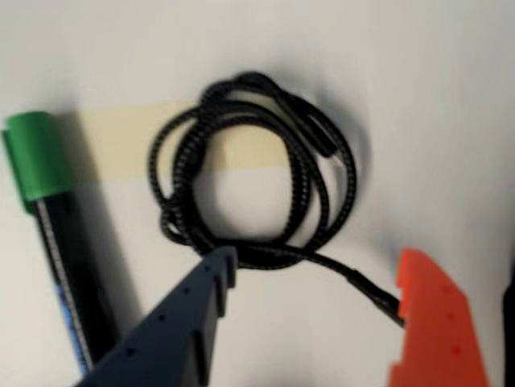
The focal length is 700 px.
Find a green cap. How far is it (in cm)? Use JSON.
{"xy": [35, 158], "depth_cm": 25.5}
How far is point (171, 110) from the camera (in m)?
0.267
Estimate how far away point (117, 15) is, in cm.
26.5
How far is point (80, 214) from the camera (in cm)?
27.2
